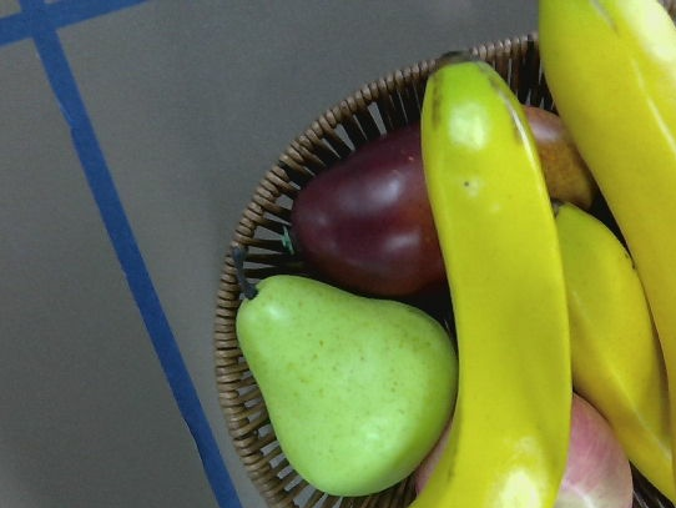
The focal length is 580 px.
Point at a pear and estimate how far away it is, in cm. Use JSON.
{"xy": [356, 373], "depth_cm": 19.4}
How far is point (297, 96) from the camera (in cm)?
25.0
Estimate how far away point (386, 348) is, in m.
0.20
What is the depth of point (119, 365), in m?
0.26
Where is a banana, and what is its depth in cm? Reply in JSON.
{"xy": [652, 136], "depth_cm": 17.1}
